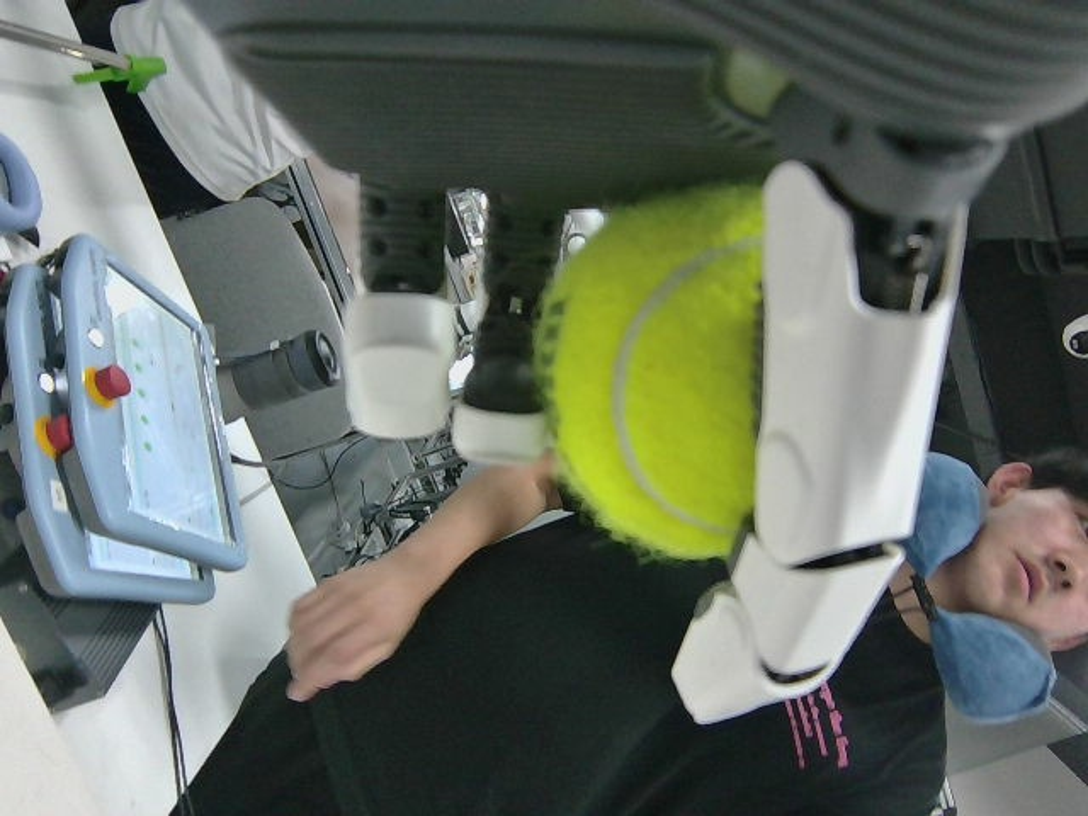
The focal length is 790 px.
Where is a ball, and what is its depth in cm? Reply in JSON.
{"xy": [651, 315], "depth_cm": 10.3}
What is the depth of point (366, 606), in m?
0.798
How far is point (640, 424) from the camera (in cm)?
10.8
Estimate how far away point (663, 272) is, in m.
0.102
